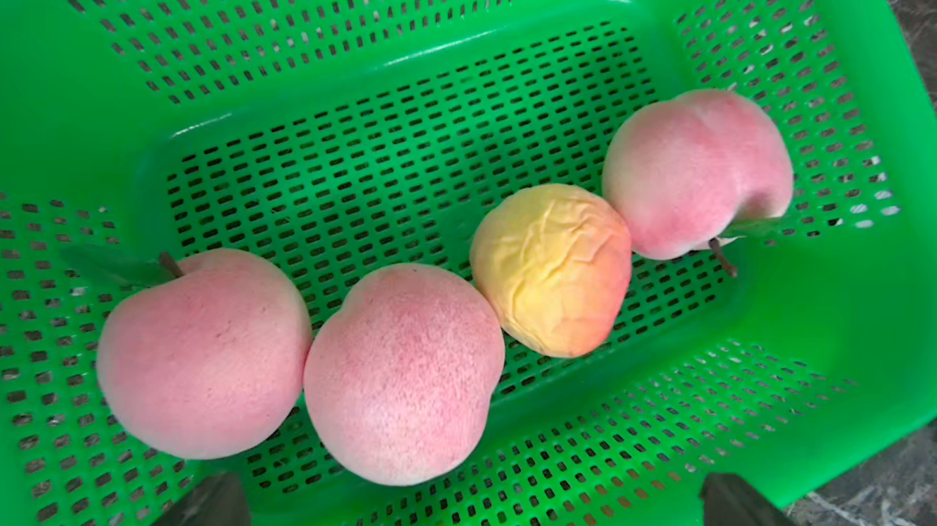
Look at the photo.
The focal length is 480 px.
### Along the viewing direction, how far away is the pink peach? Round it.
17 centimetres.

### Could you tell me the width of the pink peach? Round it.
7 centimetres.

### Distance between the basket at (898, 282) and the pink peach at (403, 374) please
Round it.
22 centimetres.

